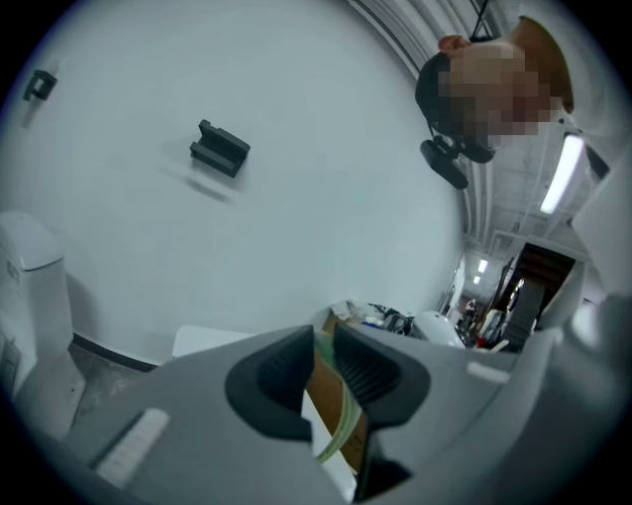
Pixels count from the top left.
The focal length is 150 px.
est. distance the spot at pixel 271,162 to the spot at pixel 420,262 (cm)	158.5
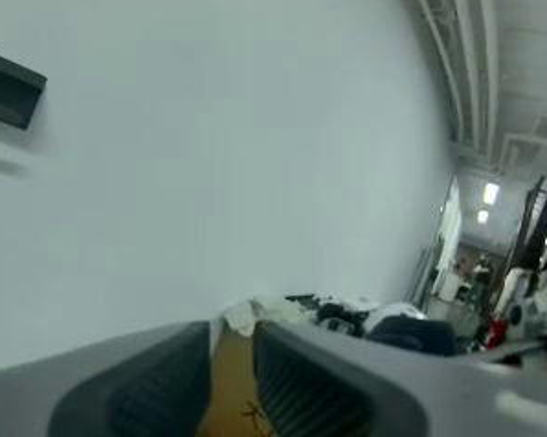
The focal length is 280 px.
est. distance the spot at pixel 296,397 to the spot at pixel 371,32 (cm)	149.8
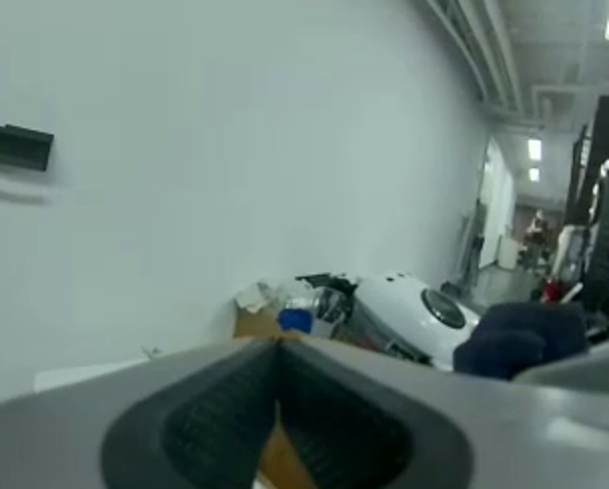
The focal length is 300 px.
est. distance the spot at pixel 211,331 to the spot at pixel 373,49 (cm)	164.6
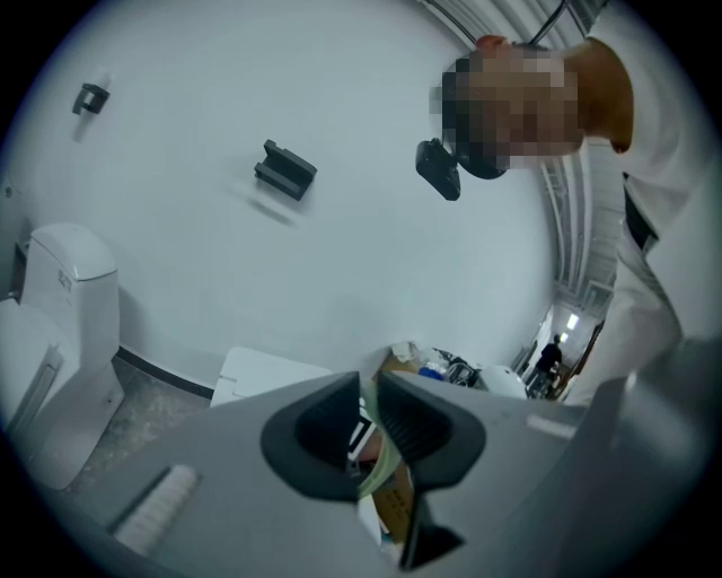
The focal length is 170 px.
est. distance the spot at pixel 247,149 to the spot at pixel 466,279 (cm)	121.1
